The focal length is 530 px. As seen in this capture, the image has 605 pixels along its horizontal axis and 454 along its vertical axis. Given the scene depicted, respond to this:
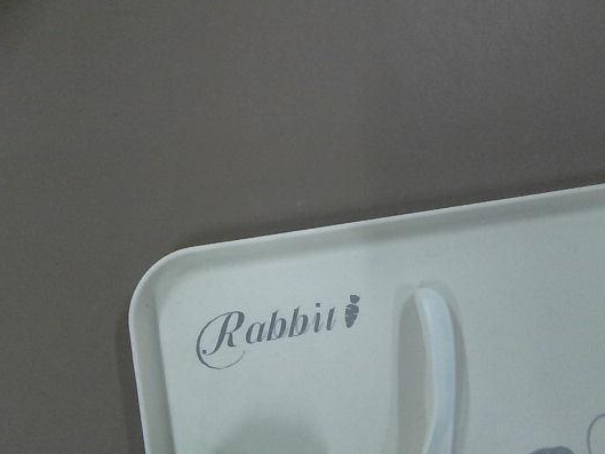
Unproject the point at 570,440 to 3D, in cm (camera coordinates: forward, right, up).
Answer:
(28.6, 14.3, -11.4)

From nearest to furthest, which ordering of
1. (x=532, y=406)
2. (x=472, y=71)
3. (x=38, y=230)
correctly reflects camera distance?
1. (x=38, y=230)
2. (x=532, y=406)
3. (x=472, y=71)

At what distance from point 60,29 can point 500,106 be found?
24.3 cm

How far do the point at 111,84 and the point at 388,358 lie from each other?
0.672ft

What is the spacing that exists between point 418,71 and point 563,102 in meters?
0.086

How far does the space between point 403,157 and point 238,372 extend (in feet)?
0.475

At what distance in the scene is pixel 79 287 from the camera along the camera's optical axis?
264 mm

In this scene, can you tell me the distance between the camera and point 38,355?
0.258 meters

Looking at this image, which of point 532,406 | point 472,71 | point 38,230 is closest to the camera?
point 38,230

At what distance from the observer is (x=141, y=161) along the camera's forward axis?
0.276 m

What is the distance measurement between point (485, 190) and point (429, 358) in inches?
3.83

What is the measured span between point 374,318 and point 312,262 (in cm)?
4.4

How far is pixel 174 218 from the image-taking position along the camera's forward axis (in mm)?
275

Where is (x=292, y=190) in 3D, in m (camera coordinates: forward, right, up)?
(0.285, -0.006, 0.019)

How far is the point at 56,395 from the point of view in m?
0.257

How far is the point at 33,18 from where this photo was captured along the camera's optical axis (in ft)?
0.910

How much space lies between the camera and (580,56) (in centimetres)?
31.6

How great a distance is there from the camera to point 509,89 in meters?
0.308

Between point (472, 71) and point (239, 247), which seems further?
point (472, 71)

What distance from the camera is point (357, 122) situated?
294mm

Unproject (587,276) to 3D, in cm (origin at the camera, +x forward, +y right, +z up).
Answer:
(29.9, 15.7, -2.7)

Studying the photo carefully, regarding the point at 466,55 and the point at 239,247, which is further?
the point at 466,55

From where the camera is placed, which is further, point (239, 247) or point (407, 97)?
point (407, 97)
